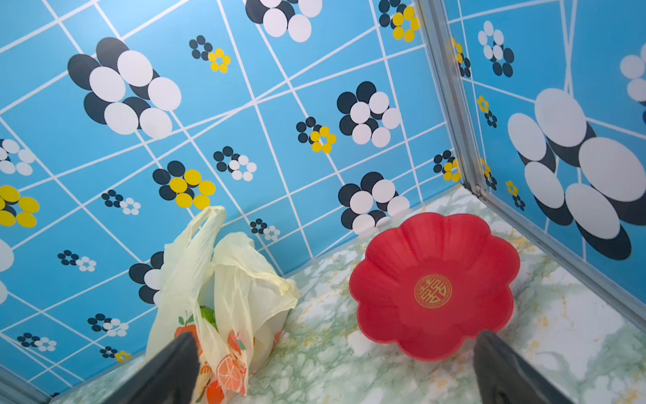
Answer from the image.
<question>Is the surface at (408, 107) more than 20 cm from where the picture was taken?</question>
<answer>Yes</answer>
<question>Depth estimate for the surface at (495, 208), please.</question>
<answer>Somewhere near 59.7 cm.</answer>
<question>Which one's nearer, the surface at (345, 129) or the surface at (602, 147)?</question>
<answer>The surface at (602, 147) is closest.</answer>
<question>From where this photo was taken, how far away is the surface at (394, 254)?</question>
<answer>Its depth is about 53.2 cm.</answer>
<question>If you measured straight from the surface at (516, 330) to the surface at (602, 147) with a ruler, what would you get?</question>
<answer>It comes to 23.4 cm.</answer>
